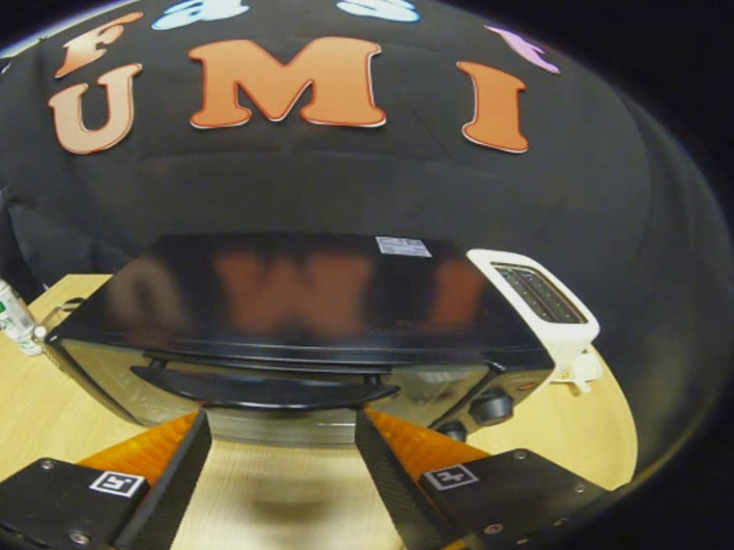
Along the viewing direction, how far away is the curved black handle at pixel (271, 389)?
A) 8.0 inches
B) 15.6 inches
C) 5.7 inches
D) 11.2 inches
C

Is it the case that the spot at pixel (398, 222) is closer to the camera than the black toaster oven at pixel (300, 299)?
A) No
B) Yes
A

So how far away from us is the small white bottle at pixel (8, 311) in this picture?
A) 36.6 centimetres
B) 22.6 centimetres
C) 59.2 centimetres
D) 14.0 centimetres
B

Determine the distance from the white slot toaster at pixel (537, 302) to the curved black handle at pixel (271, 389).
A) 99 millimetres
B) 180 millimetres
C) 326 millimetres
C

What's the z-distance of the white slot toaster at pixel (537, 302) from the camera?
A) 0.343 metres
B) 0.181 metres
A

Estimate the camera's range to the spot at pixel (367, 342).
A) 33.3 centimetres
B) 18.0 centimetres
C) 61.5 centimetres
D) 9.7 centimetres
B

